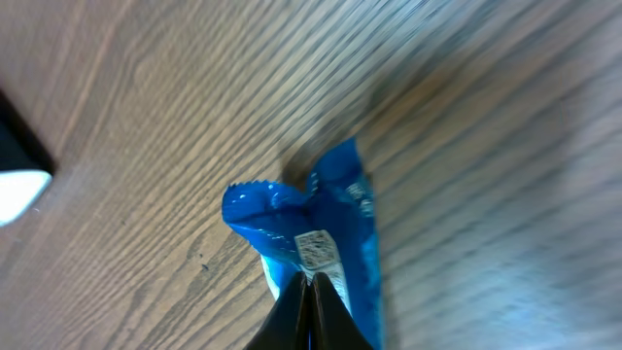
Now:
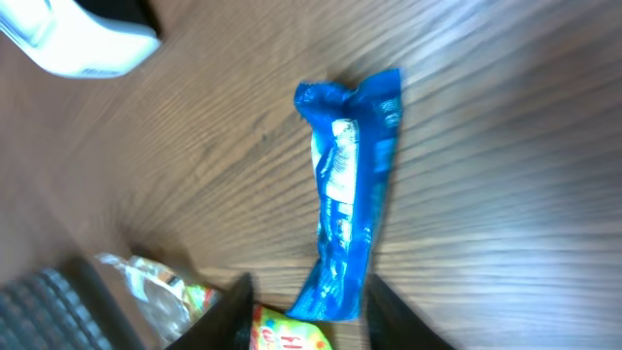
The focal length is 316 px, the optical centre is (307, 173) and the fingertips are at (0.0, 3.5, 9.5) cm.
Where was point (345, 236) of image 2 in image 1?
out of view
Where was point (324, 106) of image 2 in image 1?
[273, 215]
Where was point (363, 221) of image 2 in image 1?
out of view
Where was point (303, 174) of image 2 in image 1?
[267, 305]
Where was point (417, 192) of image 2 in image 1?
[424, 304]
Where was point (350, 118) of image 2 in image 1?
[317, 228]
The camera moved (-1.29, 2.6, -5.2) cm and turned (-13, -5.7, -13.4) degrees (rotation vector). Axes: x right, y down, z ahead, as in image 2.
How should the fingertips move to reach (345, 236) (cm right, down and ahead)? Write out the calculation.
In image 1: out of view, so can't triangulate
Estimated depth ≈ 18.9 cm
Right of the camera = (x - centre x) × depth / focal length = (345 - 307) × 18.9 / 316 = 2.3 cm
Down from the camera = (y - centre y) × depth / focal length = (236 - 173) × 18.9 / 316 = 3.8 cm
From the fingertips = (right, down, depth) - fingertips = (2.3, 3.8, 18.9) - (0.0, 3.5, 9.5) = (2.3, 0.3, 9.4) cm
Would the fingertips close on that exact spot? no
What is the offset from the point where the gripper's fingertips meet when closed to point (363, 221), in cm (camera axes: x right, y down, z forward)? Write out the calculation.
In image 1: out of view, so can't triangulate
Estimated depth ≈ 18.4 cm
Right of the camera = (x - centre x) × depth / focal length = (363 - 307) × 18.4 / 316 = 3.3 cm
Down from the camera = (y - centre y) × depth / focal length = (221 - 173) × 18.4 / 316 = 2.8 cm
From the fingertips = (right, down, depth) - fingertips = (3.3, 2.8, 18.4) - (0.0, 3.5, 9.5) = (3.3, -0.7, 8.9) cm
Would the fingertips close on that exact spot? no
